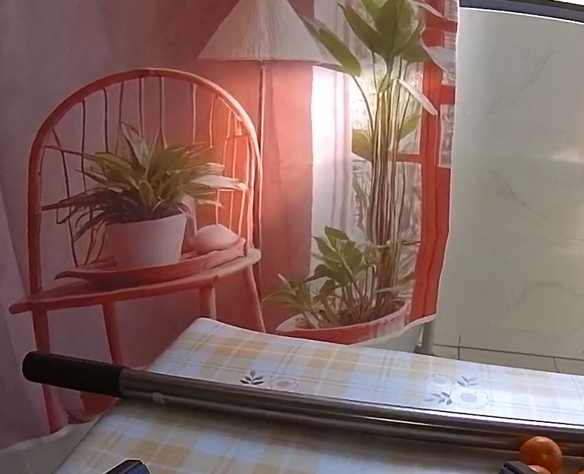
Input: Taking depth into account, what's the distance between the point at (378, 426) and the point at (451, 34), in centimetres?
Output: Straight line: 97.5 cm.
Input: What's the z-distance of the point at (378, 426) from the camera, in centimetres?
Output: 41.7 cm.
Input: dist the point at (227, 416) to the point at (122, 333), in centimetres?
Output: I'd say 50.6 cm.
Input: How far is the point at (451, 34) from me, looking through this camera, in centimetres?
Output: About 111.8 cm from the camera.
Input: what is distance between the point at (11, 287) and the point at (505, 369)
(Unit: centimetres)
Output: Just about 73.0 cm.
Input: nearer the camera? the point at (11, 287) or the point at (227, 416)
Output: The point at (227, 416) is closest.
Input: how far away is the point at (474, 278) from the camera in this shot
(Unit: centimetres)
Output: Maybe 145.0 cm.
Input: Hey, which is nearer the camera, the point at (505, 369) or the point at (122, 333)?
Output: The point at (505, 369), I think.
